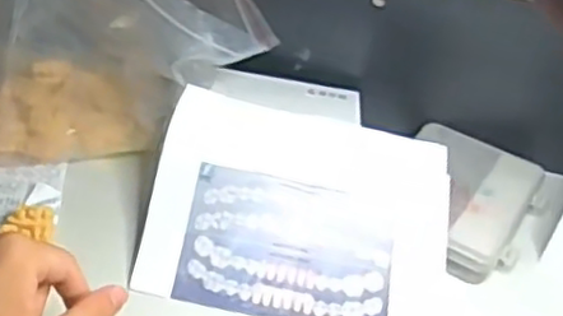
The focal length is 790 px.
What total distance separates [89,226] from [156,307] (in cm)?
9.1

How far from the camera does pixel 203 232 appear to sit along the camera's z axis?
55.8 cm

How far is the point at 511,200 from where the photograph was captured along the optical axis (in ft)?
2.13

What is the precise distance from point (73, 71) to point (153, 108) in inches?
3.70

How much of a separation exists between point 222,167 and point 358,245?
0.369ft

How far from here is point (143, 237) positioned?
55.1 centimetres

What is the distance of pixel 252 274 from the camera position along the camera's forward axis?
0.55 metres

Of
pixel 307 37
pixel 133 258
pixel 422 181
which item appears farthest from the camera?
pixel 307 37

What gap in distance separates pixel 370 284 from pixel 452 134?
0.21m

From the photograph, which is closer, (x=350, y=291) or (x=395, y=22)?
(x=350, y=291)

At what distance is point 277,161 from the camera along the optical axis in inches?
23.51

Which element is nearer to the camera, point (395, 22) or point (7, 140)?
point (7, 140)

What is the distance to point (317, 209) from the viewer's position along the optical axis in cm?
58.2

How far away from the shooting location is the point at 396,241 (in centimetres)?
57.8

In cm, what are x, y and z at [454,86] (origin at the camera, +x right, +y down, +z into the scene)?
(15.0, -6.4, 72.7)

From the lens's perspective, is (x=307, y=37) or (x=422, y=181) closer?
(x=422, y=181)

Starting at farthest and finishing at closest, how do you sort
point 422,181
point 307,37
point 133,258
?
1. point 307,37
2. point 422,181
3. point 133,258

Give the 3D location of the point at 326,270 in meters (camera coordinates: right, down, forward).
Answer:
(0.031, 0.079, 0.559)

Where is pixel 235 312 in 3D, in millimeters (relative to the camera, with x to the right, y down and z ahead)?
(-32, 105, 533)

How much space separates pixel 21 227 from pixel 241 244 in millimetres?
156

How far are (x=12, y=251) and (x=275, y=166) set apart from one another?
0.26m

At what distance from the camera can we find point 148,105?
63.3cm

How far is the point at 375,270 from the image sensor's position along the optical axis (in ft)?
1.85
